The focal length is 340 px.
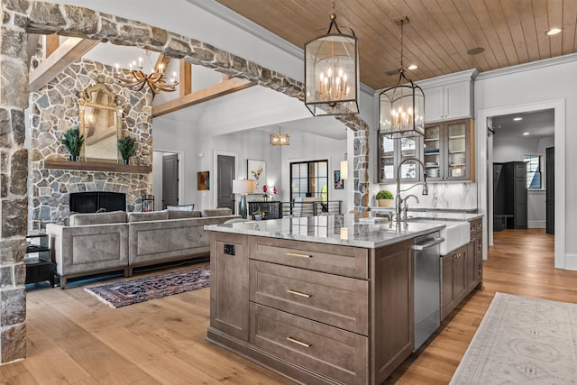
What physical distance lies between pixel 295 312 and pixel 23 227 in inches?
77.6

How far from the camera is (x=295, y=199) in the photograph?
12.4 metres

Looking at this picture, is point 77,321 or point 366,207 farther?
point 366,207

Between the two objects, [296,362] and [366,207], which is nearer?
[296,362]

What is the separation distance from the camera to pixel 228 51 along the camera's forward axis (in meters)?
3.80

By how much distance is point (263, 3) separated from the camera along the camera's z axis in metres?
3.52

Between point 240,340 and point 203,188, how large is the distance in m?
8.01

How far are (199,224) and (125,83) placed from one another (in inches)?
126

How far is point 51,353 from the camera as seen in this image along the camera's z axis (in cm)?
242

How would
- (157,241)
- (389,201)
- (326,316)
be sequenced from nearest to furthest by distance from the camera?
(326,316)
(157,241)
(389,201)

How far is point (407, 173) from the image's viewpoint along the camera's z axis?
6.46 m

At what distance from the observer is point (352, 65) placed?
7.96 ft

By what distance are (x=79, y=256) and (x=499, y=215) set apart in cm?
1074

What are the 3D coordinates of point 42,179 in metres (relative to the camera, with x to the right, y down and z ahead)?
(-4.97, -0.26, 6.92)

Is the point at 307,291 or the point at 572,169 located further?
the point at 572,169

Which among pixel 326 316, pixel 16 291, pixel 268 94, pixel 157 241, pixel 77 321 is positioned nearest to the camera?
pixel 326 316

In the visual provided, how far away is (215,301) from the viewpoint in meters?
2.61

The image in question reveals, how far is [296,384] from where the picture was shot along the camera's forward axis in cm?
202

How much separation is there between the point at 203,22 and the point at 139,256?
3.07 metres

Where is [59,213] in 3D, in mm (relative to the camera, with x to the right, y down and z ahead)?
(-4758, 430, 7090)

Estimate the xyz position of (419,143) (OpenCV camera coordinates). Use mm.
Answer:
(2382, -884, 6207)

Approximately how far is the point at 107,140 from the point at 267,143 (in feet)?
17.9

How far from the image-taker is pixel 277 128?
37.2 feet
